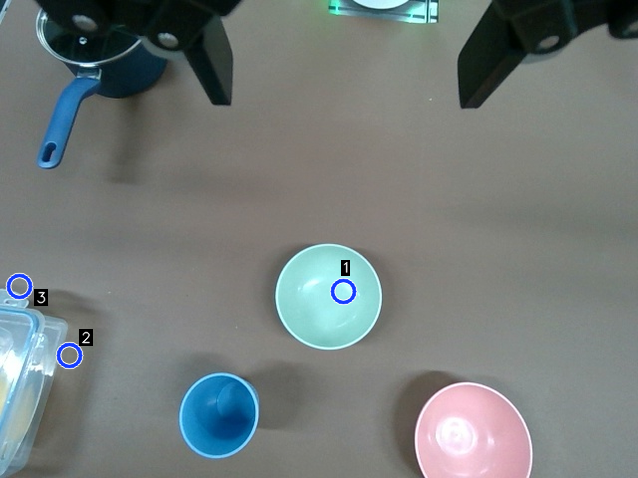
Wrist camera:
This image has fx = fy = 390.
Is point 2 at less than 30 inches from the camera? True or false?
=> true
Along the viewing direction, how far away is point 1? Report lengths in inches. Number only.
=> 21.3
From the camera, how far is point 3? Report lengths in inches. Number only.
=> 21.4
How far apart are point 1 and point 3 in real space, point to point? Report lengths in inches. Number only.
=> 18.2
